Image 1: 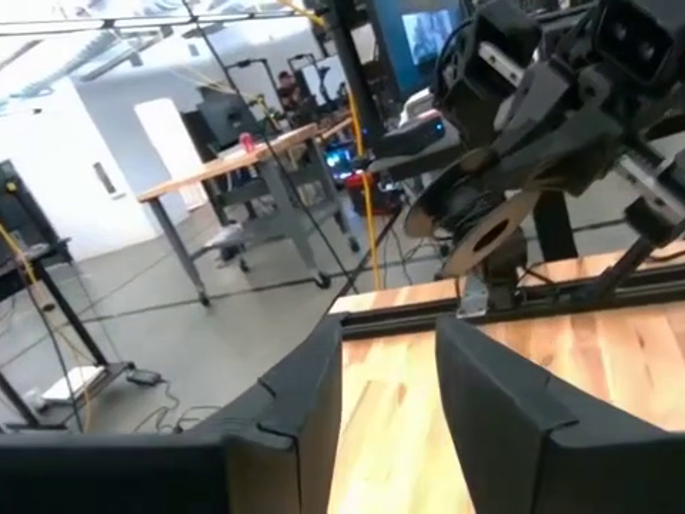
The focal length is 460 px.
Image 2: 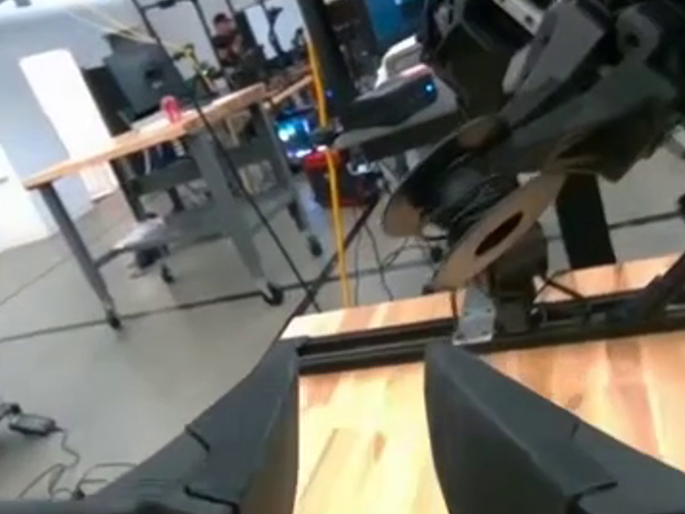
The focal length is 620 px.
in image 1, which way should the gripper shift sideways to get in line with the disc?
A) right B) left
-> A) right
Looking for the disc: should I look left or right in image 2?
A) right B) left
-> A) right
